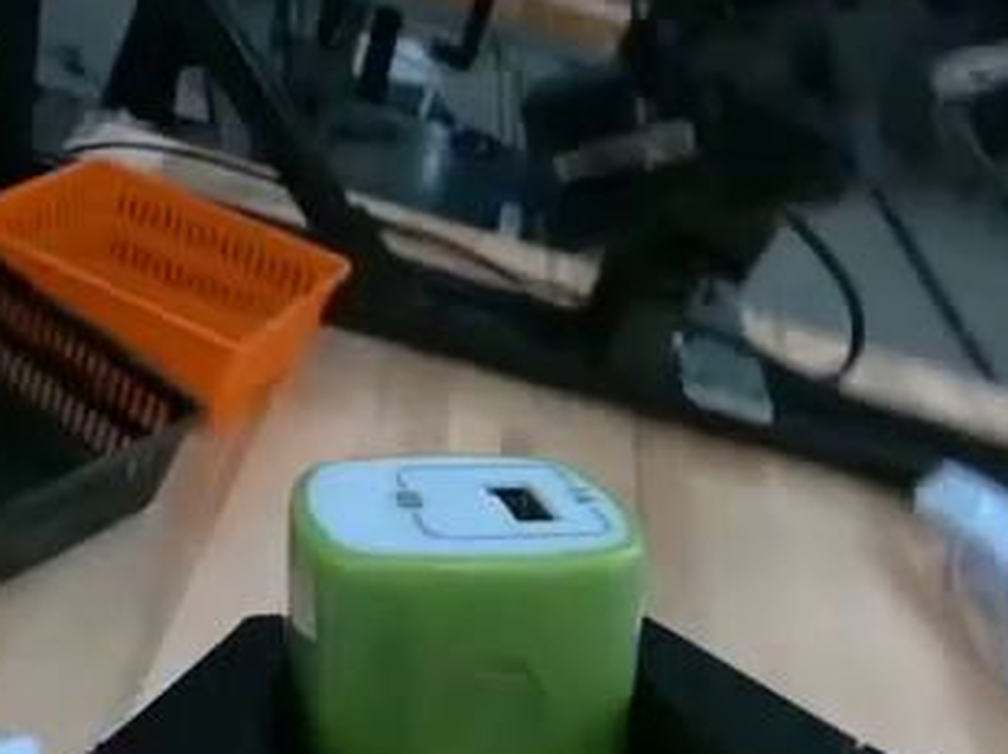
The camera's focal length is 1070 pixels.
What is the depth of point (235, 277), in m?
0.543
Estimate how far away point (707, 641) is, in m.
0.451
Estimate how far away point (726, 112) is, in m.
0.352
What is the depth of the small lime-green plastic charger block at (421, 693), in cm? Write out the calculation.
Actual span ≈ 2.7 cm
Edge pixels: (297, 693), (629, 693)
Span in pixels = 629 - 297 = 332 px
Depth = focal length * actual span / span in pixels = 1070 * 2.7 / 332 = 8.7 cm
